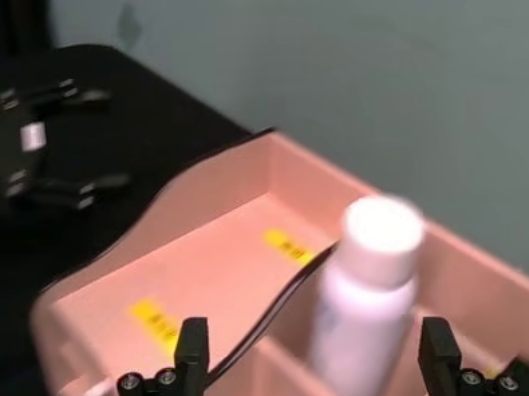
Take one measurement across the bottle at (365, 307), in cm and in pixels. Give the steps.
Actual span ≈ 4.3 cm
Endpoints: (318, 299), (412, 315)
Span in pixels = √((412 − 318)² + (315 − 299)²) = 95 px
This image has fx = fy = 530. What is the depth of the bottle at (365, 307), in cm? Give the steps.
Depth = focal length × actual span / span in pixels = 530 × 4.3 / 95 = 24.0 cm
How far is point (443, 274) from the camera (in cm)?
31.4
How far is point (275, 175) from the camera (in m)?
0.396
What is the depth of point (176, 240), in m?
0.356
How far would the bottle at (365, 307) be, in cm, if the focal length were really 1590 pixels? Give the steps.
Depth = focal length × actual span / span in pixels = 1590 × 4.3 / 95 = 72.0 cm
